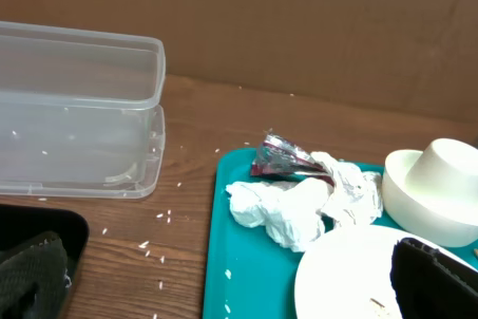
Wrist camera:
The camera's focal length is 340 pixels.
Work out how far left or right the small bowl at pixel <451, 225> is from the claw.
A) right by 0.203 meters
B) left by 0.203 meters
A
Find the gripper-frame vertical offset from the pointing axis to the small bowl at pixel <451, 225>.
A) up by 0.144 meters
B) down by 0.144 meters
B
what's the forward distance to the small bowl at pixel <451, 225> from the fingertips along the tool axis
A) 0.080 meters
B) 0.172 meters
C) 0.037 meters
B
